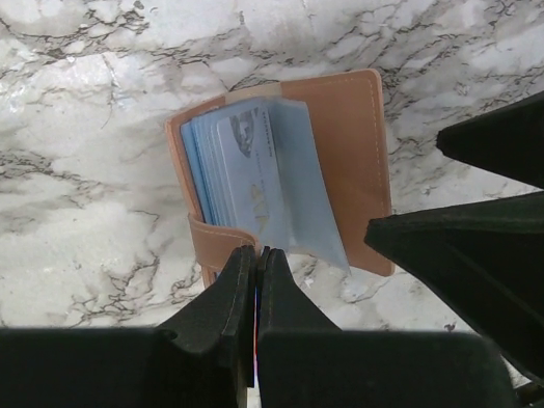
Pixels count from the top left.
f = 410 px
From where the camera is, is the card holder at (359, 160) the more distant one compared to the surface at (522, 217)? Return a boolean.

true

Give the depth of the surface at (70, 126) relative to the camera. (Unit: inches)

approx. 8.4 inches

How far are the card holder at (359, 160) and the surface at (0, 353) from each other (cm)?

approx. 16.3 centimeters

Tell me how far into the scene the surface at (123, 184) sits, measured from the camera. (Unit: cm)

approx. 22.9 centimeters

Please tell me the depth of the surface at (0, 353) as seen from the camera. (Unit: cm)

approx. 3.3 centimeters

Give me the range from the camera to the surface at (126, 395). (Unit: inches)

approx. 1.3 inches

